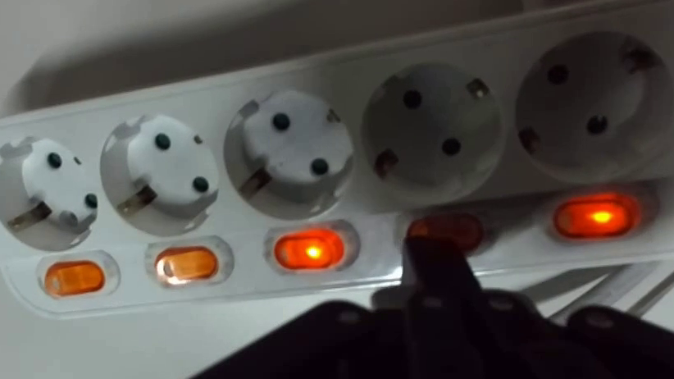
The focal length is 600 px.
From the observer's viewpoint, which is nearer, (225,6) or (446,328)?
(446,328)

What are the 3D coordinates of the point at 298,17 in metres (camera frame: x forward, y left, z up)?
(0.210, 0.013, 0.059)

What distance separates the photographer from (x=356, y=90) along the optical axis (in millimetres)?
170

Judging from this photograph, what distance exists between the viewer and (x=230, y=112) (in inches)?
6.95

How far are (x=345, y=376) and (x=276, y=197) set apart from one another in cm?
8.5

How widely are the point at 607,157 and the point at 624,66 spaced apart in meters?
0.025

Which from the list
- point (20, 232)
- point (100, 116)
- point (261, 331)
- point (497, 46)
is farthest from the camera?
point (261, 331)

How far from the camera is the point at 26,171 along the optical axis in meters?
0.210

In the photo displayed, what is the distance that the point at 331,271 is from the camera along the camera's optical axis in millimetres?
188

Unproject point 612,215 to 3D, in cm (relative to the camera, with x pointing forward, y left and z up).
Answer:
(17.0, -7.7, -0.7)

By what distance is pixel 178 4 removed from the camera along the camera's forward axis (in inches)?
8.38

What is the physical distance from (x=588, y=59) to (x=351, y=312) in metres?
0.103

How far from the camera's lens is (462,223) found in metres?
0.176

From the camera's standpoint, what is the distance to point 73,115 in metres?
0.184

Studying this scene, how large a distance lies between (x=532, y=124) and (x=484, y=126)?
15mm

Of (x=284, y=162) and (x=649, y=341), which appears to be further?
(x=284, y=162)

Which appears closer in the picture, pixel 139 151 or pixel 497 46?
pixel 497 46

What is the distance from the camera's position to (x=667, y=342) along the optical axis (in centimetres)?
11.4

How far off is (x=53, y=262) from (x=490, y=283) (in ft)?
0.522

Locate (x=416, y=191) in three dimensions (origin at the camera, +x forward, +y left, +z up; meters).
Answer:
(0.179, -0.023, -0.001)

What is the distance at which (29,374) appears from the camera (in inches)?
10.43

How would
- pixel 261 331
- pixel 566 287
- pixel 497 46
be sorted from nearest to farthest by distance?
pixel 497 46, pixel 566 287, pixel 261 331

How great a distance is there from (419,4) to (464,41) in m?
0.050
